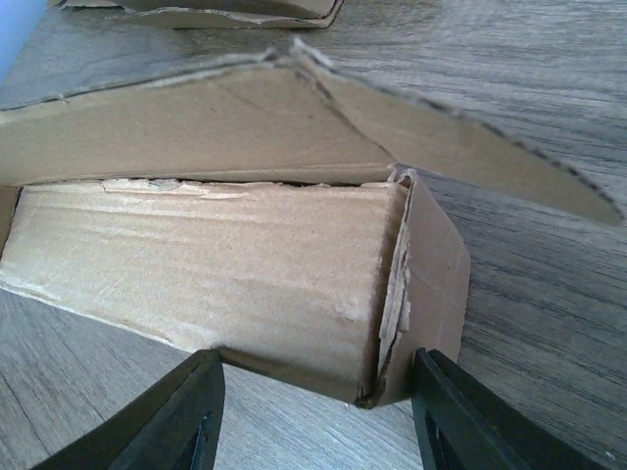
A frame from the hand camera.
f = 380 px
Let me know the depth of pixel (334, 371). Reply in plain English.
Its depth is about 8 cm.
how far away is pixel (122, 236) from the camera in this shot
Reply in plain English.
Roughly 13 cm.
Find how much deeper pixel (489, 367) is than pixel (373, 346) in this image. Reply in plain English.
I'd say 6 cm.
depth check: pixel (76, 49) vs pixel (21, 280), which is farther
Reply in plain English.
Pixel (76, 49) is further away.
